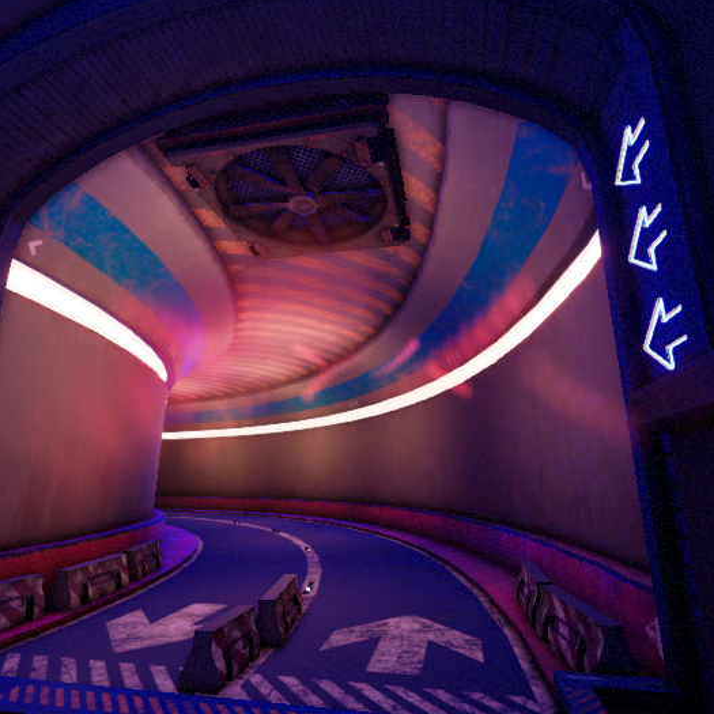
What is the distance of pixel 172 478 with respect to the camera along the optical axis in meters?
49.3

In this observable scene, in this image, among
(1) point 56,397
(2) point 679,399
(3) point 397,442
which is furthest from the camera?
(3) point 397,442

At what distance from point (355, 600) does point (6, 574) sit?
8.27m

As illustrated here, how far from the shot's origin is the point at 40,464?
12.0 metres

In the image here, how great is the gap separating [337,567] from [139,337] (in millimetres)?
11828

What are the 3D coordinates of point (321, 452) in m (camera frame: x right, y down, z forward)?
(-3.04, 8.41, 38.08)

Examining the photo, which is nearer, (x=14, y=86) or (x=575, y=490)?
(x=14, y=86)

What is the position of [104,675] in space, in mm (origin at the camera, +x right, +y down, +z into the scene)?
(-4106, 5191, 7088)

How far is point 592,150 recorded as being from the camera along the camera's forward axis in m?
7.57

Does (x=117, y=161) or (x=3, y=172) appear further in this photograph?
(x=117, y=161)

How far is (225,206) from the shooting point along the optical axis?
540 inches

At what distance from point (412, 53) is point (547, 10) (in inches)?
106

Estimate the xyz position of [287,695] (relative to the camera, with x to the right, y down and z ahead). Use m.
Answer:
(-1.01, 4.98, 6.31)

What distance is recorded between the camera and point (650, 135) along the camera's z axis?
5511mm

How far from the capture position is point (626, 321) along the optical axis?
6675mm

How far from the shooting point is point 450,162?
11.3 m

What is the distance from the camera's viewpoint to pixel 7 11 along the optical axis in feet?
27.1

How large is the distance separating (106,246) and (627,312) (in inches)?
544

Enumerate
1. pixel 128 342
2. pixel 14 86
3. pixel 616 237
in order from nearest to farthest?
pixel 616 237 < pixel 14 86 < pixel 128 342

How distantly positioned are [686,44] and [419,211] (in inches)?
381

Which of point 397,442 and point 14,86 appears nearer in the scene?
point 14,86

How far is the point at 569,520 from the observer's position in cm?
1142

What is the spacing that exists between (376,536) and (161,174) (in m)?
20.4
